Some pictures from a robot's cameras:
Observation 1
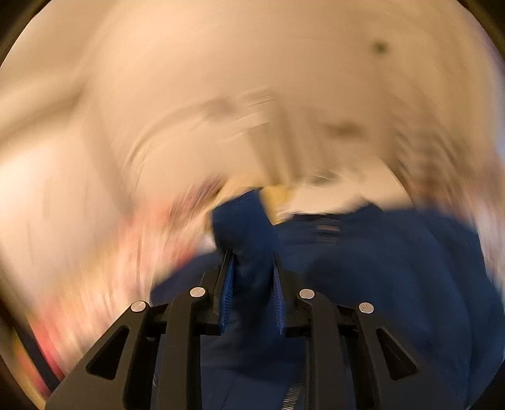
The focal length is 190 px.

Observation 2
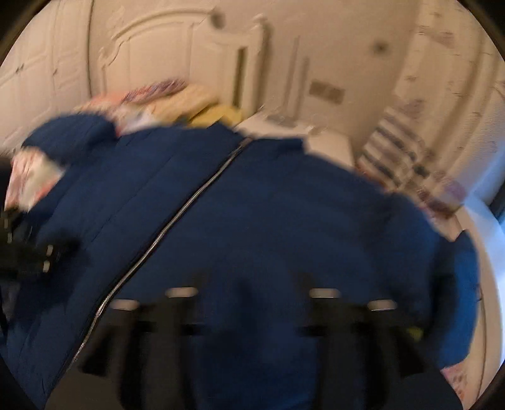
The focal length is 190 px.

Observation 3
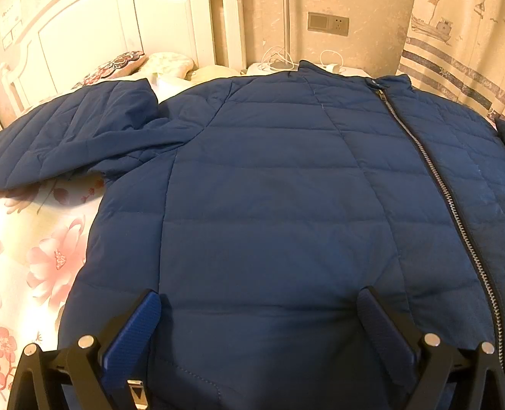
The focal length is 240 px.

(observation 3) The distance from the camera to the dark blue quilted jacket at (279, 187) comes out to 15 cm.
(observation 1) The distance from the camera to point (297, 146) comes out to 68 cm.
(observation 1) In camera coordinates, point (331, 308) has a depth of 7 cm.
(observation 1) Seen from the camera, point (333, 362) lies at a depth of 4 cm.
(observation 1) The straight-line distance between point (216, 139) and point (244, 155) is 12 cm.
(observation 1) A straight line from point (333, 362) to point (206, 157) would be 74 cm long.
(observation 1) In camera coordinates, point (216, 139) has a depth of 67 cm.
